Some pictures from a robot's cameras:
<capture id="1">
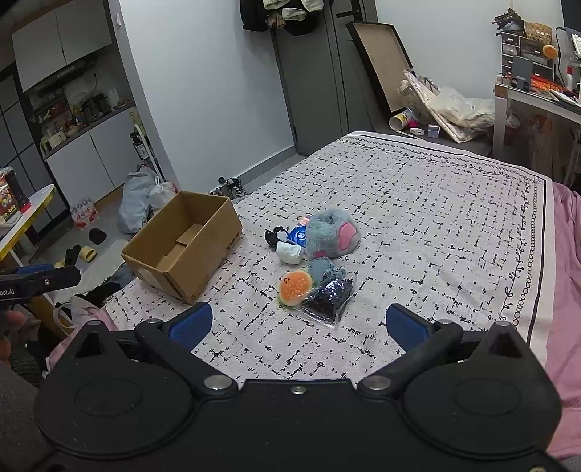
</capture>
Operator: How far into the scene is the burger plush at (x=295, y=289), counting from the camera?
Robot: 16.1 inches.
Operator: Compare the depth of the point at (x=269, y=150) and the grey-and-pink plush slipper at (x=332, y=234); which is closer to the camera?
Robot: The grey-and-pink plush slipper at (x=332, y=234).
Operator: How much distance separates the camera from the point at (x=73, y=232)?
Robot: 72.8 inches.
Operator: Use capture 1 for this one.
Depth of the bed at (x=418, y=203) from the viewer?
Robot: 21.0 inches.
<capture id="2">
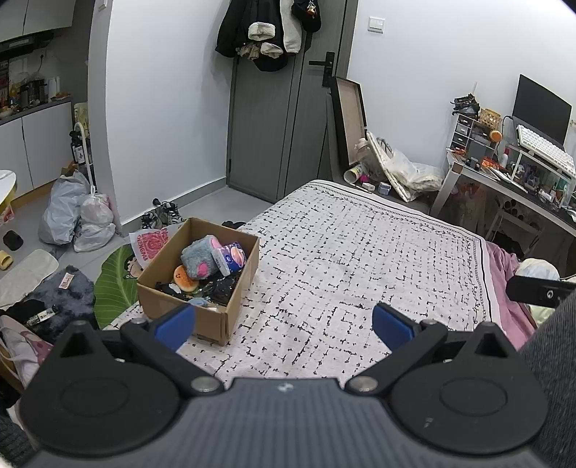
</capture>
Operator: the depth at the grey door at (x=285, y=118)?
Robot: 62.2 inches.
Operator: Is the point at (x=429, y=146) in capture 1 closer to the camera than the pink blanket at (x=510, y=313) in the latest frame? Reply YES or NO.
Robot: NO.
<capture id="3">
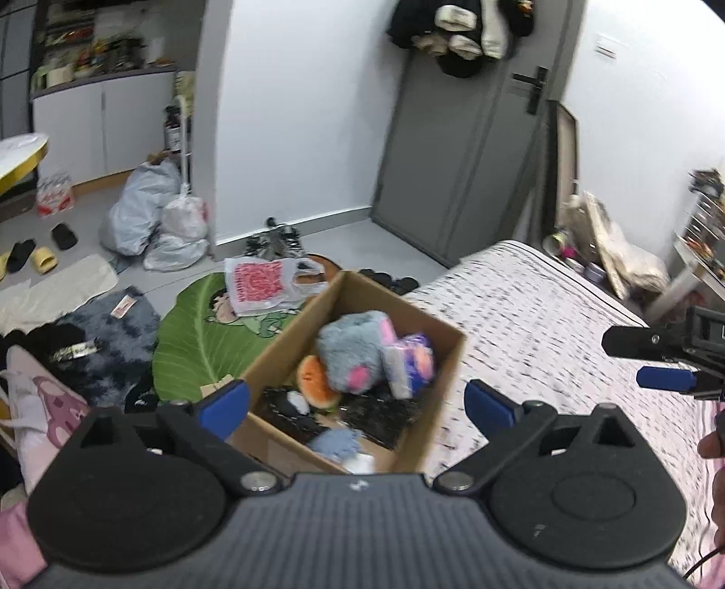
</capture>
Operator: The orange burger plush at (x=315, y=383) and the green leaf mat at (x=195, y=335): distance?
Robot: 30.9 inches.
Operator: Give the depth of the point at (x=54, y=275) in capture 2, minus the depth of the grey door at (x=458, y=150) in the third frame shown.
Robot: -16.0 inches.
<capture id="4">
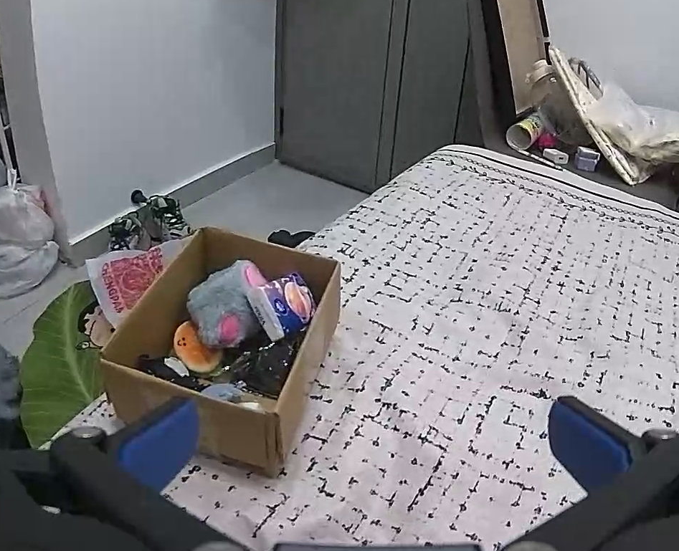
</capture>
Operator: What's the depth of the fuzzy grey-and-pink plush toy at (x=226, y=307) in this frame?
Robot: 19.1 inches.
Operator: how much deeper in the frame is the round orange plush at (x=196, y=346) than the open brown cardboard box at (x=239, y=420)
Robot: 4.5 inches.
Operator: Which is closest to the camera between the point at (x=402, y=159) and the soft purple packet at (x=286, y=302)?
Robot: The soft purple packet at (x=286, y=302).
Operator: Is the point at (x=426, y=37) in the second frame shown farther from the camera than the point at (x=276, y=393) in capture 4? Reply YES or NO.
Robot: YES.
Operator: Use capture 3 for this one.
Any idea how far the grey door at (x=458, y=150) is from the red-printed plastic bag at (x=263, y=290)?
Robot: 41.0 inches.
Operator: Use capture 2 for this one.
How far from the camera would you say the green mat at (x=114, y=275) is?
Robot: 42.4 inches.
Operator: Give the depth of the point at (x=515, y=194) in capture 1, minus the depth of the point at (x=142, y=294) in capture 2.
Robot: 4.2 inches.
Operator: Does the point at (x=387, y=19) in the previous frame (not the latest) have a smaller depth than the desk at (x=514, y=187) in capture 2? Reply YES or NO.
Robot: NO.
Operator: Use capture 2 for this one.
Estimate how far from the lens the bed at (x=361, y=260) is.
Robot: 25.3 inches.
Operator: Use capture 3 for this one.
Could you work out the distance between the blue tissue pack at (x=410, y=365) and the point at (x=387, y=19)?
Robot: 60.4 inches.
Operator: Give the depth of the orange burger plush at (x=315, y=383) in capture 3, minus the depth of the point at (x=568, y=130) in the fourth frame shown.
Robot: -30.6 inches.
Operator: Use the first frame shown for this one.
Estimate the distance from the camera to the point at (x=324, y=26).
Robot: 46.1 inches.
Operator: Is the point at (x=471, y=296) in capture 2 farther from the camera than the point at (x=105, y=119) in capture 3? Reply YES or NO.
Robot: NO.
